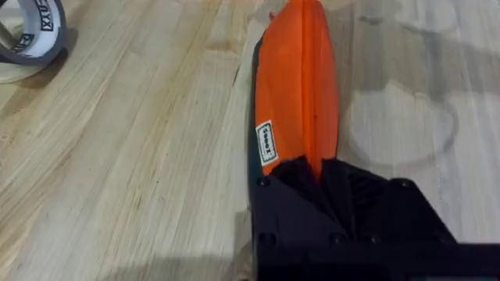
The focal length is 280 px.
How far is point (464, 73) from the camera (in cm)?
35.5
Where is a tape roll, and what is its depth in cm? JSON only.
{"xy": [39, 46], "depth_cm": 30.4}
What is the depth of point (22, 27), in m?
0.34
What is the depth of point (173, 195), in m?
0.27
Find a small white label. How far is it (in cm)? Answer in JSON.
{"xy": [268, 152], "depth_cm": 23.1}
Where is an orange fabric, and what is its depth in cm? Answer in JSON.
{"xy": [295, 90], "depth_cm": 21.9}
